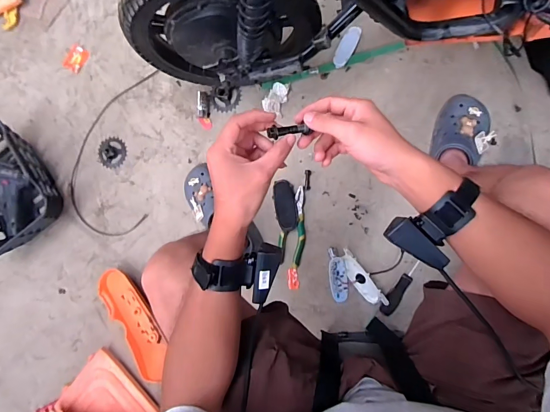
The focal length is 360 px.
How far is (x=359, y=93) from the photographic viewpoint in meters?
0.90

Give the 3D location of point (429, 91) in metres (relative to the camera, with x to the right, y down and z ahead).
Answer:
(0.374, -0.277, 0.852)

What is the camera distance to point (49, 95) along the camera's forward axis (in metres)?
1.05

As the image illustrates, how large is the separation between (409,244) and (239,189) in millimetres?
196

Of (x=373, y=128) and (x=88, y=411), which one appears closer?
(x=373, y=128)

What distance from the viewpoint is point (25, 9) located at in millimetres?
1069

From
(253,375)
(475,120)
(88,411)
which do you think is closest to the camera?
(253,375)

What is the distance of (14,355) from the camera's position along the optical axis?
3.413ft

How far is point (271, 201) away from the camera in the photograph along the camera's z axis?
0.90 m

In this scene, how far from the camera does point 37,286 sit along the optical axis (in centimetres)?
102.6

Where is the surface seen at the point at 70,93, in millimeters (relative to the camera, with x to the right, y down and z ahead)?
(-579, -320, 1035)

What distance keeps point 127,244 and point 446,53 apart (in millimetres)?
949

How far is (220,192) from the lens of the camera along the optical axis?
0.39 m

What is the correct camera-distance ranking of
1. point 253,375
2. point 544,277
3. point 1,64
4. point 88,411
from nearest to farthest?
1. point 544,277
2. point 253,375
3. point 88,411
4. point 1,64

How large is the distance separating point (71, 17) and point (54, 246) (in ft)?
2.17

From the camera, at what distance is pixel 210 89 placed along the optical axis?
95.5 cm

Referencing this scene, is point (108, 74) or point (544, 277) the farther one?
point (108, 74)

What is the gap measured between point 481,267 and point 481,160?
0.54m

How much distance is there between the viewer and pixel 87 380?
95.6 cm

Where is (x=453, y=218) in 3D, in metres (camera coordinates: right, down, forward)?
(0.181, 0.012, 0.356)

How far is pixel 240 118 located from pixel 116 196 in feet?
2.42

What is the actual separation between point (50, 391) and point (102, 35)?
3.323 ft

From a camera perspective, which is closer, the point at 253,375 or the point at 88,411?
the point at 253,375
